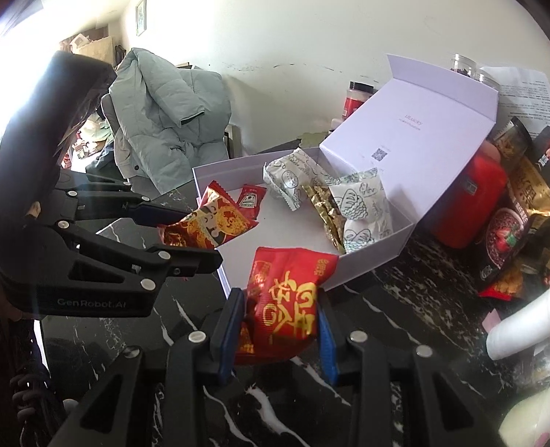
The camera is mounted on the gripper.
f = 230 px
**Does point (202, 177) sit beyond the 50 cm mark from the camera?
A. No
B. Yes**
A

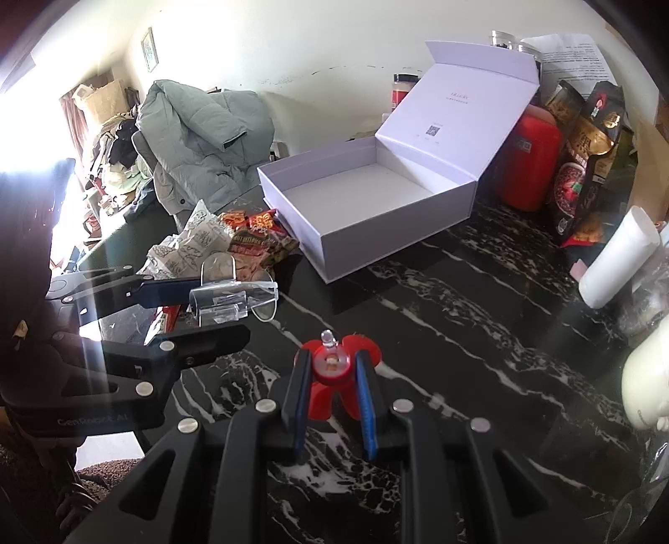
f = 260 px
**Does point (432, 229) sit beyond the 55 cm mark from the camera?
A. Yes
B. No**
B

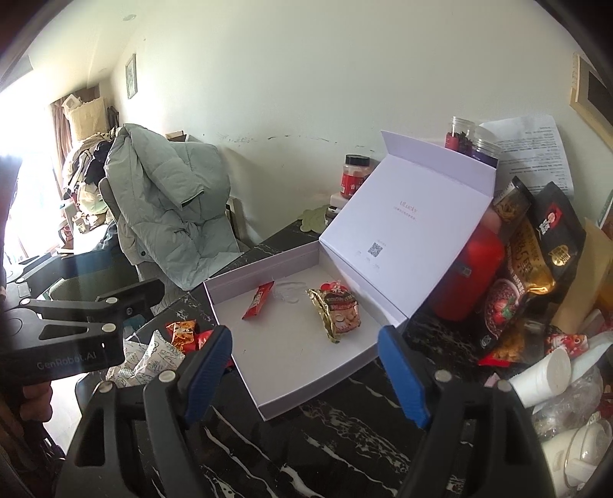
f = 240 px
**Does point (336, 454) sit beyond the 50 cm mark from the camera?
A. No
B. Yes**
A

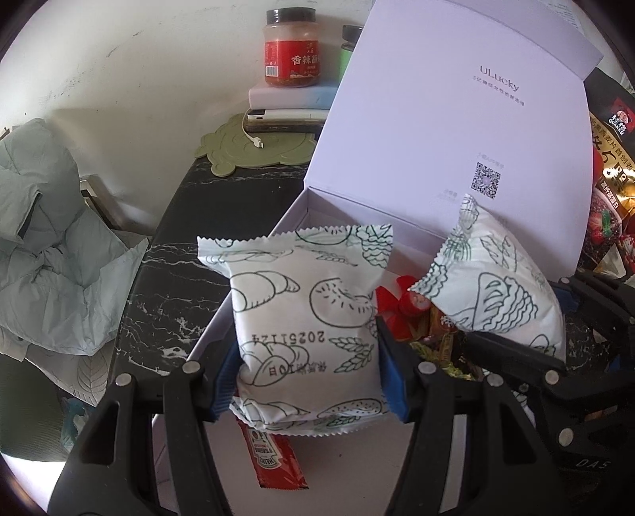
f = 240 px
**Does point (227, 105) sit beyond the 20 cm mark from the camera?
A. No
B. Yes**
B

